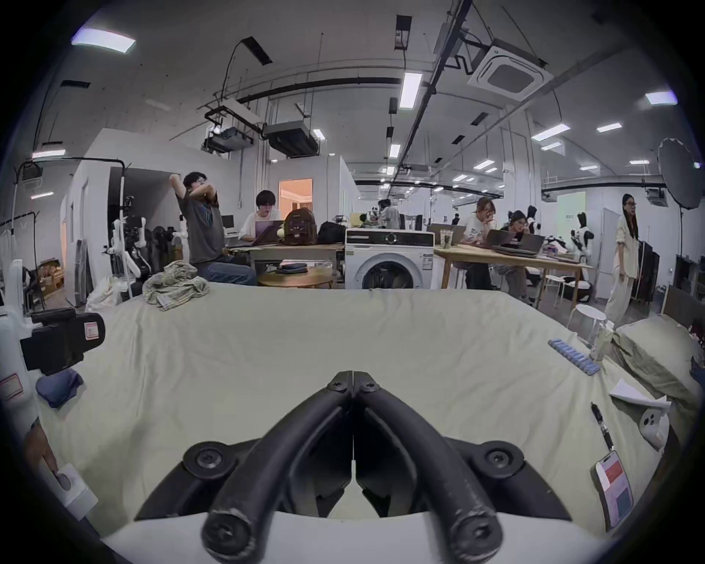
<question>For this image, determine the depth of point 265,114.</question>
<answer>167.2 in.</answer>
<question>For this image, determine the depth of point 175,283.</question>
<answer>30.5 in.</answer>
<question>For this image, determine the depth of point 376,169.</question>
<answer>293.3 in.</answer>
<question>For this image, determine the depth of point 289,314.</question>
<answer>27.0 in.</answer>
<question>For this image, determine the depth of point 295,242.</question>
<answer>55.8 in.</answer>
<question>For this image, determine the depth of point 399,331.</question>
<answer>22.6 in.</answer>
